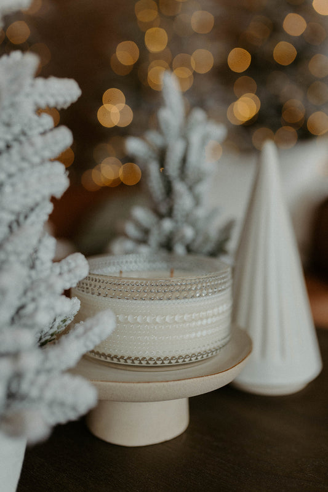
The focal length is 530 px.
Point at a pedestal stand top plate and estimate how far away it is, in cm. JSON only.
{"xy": [171, 379], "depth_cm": 39.2}
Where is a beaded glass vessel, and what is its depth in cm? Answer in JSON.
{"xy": [158, 307], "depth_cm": 40.4}
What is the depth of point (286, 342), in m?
0.534
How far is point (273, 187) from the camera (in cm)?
56.7
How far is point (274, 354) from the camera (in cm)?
53.0
